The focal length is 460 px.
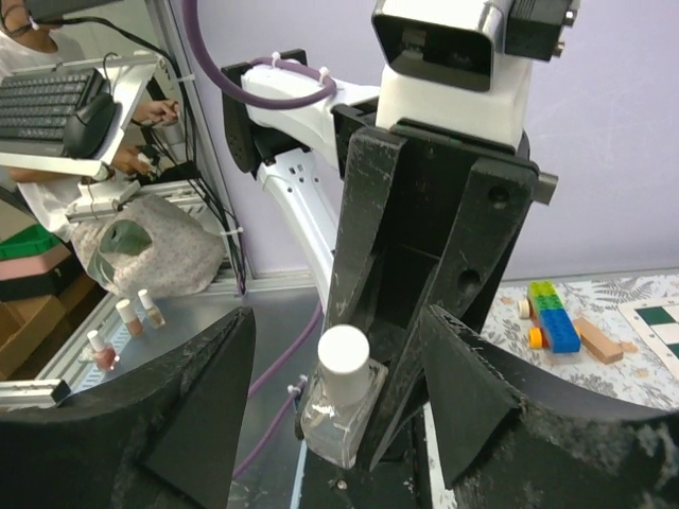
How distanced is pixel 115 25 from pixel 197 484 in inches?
30.46

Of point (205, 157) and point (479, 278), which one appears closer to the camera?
point (479, 278)

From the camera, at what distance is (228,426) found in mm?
111

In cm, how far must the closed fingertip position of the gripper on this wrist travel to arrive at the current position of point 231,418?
4.8

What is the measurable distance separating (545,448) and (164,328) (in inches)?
31.70

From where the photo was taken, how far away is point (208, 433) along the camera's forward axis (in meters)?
0.096

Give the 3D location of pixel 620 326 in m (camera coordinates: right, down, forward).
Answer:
(0.385, 0.098, 0.624)

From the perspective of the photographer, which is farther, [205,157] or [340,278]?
[205,157]

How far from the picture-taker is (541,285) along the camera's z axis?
650 mm

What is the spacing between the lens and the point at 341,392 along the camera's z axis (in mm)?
147

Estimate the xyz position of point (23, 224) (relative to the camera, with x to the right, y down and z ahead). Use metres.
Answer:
(-1.813, -0.173, 2.608)

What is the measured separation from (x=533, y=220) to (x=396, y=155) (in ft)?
2.220

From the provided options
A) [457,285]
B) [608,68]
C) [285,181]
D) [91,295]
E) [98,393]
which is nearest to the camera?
[98,393]

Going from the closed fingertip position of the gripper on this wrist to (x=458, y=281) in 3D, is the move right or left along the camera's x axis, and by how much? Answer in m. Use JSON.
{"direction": "right", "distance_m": 0.046}

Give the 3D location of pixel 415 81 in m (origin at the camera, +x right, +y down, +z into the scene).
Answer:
(0.030, -0.068, 0.181)

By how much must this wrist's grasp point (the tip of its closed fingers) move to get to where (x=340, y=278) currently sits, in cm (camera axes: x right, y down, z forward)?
(0.1, -1.0, 3.5)

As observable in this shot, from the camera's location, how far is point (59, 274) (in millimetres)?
2090

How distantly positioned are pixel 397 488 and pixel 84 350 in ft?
1.888

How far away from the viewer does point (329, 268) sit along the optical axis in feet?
1.639

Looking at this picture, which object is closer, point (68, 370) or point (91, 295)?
point (68, 370)

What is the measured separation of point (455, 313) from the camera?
0.562 feet

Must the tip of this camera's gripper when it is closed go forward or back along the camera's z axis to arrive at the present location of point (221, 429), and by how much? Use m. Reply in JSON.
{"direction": "back", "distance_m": 0.044}

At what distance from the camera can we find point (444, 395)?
0.112 m

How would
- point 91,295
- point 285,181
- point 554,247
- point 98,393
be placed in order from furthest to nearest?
1. point 91,295
2. point 554,247
3. point 285,181
4. point 98,393

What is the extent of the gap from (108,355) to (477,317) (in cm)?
66.9

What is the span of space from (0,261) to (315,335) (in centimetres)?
195.9

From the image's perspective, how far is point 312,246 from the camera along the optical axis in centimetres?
50.4
